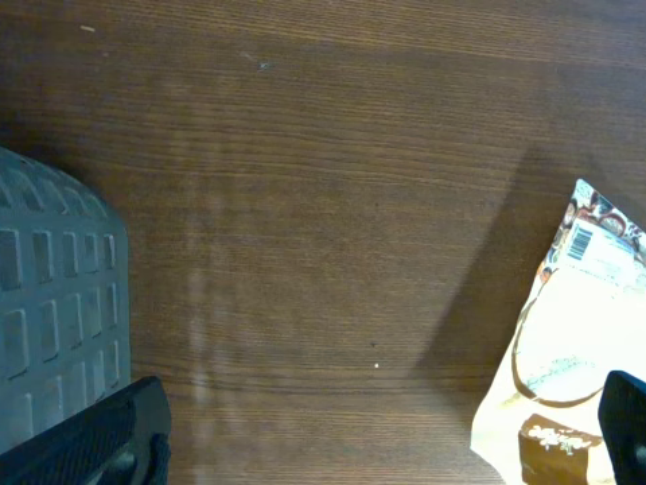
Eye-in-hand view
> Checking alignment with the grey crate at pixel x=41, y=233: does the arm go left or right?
left
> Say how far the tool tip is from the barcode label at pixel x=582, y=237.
27.3 centimeters
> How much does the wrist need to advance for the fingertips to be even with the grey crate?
12.2 centimeters
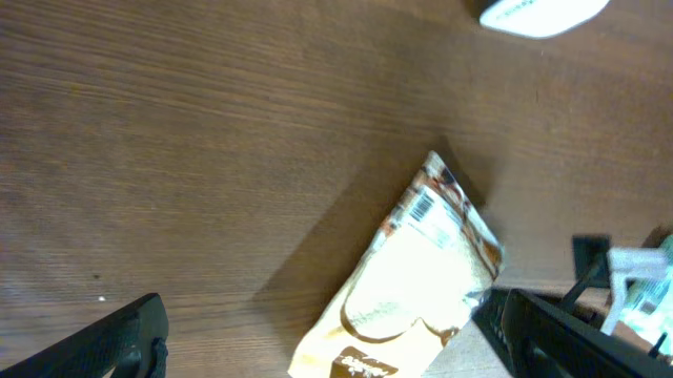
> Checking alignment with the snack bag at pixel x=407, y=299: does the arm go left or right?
right
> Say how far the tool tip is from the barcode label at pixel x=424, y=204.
21.4 centimeters
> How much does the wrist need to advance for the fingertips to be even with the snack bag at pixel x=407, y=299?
15.3 centimeters
